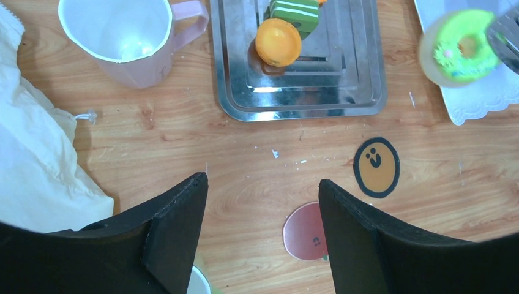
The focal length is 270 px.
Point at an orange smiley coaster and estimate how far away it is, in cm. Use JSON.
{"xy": [375, 160], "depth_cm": 40.0}
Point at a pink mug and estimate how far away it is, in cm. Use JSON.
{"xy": [121, 30], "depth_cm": 29.2}
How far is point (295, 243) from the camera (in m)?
0.36
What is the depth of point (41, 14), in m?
0.30
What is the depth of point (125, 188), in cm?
30.7
